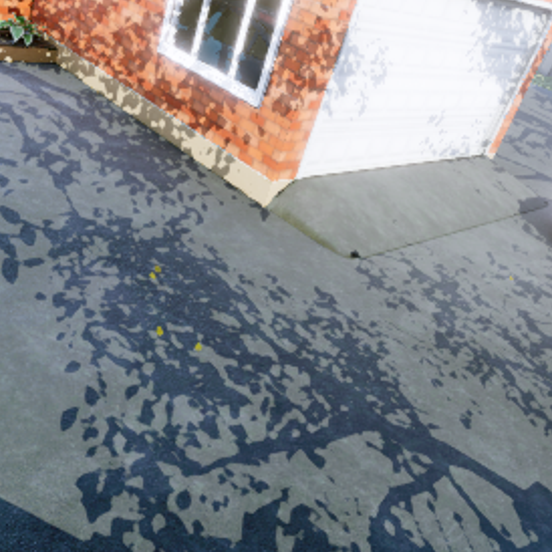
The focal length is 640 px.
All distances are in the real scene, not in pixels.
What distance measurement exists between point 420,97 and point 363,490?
20.9 ft

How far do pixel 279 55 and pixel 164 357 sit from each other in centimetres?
397

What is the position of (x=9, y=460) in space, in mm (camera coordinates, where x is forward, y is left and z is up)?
(3610, 1543, -1058)

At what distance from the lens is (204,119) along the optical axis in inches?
320

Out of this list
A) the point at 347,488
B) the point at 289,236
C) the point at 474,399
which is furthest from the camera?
the point at 289,236

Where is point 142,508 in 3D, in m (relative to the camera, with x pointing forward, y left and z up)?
(3.65, 0.77, -1.31)

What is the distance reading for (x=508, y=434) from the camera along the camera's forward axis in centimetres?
540

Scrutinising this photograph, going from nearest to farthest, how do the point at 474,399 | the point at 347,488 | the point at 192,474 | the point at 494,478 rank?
the point at 192,474 → the point at 347,488 → the point at 494,478 → the point at 474,399

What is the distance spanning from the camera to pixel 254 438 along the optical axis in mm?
4420

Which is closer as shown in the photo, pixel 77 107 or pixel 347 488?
pixel 347 488

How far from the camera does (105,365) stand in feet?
14.9

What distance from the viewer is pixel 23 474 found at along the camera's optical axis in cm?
357

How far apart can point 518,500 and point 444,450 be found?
0.57 m

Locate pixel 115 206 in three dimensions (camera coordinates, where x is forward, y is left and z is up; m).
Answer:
(6.60, 1.70, 0.73)

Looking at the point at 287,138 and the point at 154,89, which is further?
the point at 154,89

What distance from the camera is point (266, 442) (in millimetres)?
4426

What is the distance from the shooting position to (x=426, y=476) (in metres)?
4.66

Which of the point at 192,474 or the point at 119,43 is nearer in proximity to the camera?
the point at 192,474

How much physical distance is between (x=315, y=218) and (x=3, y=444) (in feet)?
15.3

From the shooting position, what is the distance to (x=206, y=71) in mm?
7891

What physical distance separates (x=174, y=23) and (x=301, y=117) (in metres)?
2.40

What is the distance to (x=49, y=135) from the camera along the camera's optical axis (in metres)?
7.62

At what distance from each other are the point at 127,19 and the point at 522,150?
932 centimetres
